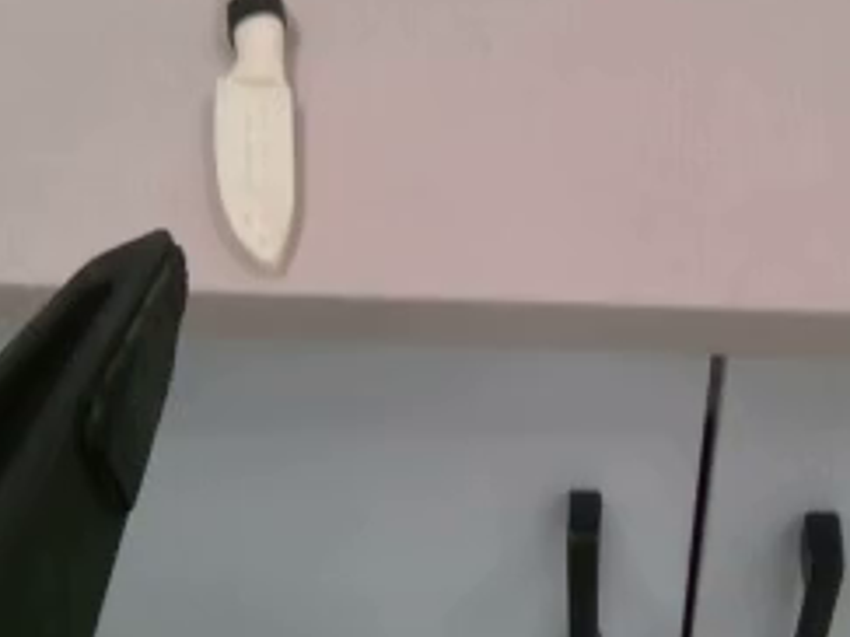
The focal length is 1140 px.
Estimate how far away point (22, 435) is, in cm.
9.2
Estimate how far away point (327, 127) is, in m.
0.384
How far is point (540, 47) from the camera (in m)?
0.424
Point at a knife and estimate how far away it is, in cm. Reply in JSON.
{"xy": [257, 113], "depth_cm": 37.9}
